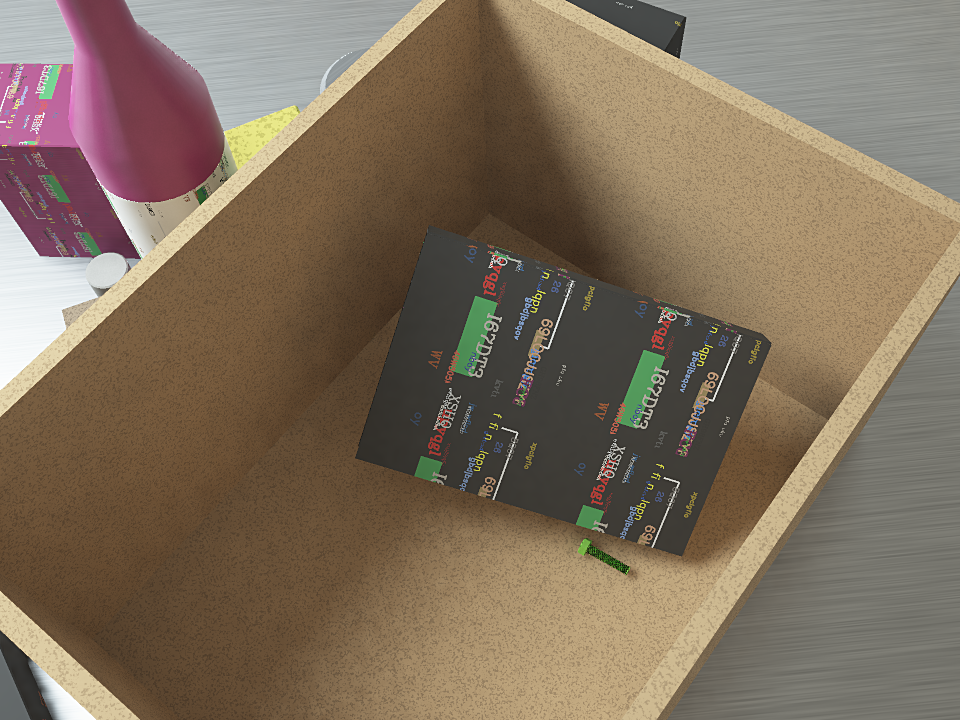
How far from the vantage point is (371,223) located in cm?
64.0

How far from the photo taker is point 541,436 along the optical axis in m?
0.610

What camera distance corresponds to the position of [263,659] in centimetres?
62.8

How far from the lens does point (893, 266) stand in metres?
0.543

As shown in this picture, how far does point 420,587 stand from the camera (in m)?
0.645

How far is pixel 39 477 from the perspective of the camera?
0.511 m

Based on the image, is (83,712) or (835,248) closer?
(835,248)

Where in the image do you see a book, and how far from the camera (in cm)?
(559,392), 60.3 cm

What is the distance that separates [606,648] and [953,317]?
32.4 cm

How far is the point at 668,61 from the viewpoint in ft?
1.793

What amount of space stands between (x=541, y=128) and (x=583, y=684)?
12.77 inches

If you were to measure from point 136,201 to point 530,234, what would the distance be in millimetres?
272

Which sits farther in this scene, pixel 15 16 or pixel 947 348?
pixel 15 16

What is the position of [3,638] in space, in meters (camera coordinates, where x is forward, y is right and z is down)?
(0.616, -0.269, 0.157)

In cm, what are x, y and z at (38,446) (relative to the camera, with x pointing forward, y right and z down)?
(49.8, -20.2, 3.9)

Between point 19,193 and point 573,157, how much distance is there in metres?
0.359

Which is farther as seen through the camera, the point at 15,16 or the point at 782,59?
the point at 15,16

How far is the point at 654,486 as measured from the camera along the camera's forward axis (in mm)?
620
